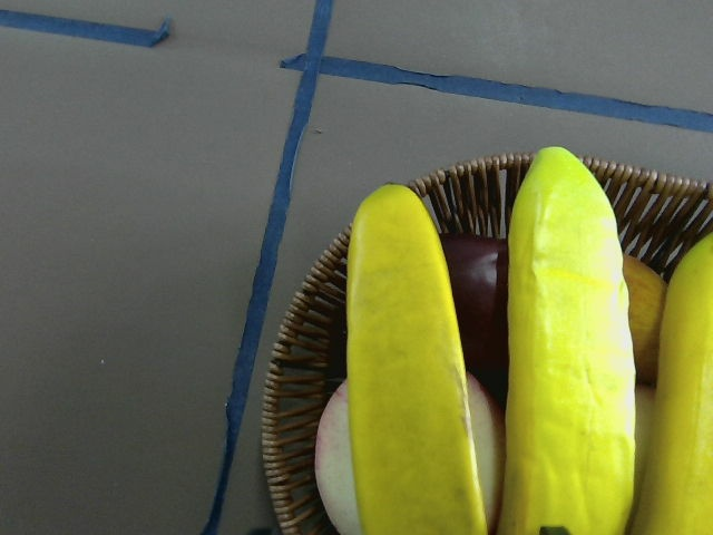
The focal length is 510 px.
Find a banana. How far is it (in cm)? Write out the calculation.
Location: (417, 485)
Edges: (348, 371), (462, 356)
Span in the image = sqrt((462 - 348)^2 + (371 - 356)^2) = 115 px
Actual span ≈ 3.7 cm
Distance from the camera = focal length * actual span / span in the image = 510 * 3.7 / 115 = 16.4 cm
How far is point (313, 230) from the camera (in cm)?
27.7
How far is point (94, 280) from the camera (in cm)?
28.6
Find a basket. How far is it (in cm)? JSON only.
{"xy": [662, 211], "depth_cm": 22.8}
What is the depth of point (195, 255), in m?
0.282
